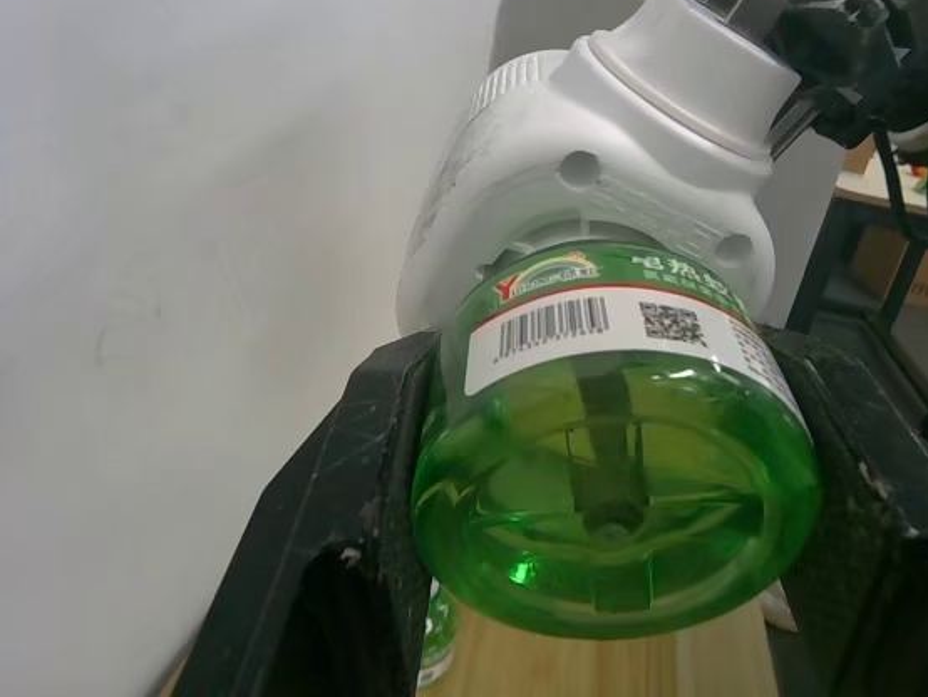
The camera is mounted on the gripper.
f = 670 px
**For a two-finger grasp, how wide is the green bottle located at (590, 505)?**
A gripper closing on the green bottle located at (590, 505) needs an opening of about 3.9 centimeters.

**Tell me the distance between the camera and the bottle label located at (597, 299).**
The bottle label located at (597, 299) is at a depth of 6.7 centimeters.

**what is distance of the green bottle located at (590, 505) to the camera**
The green bottle located at (590, 505) is at a depth of 7.0 centimeters.

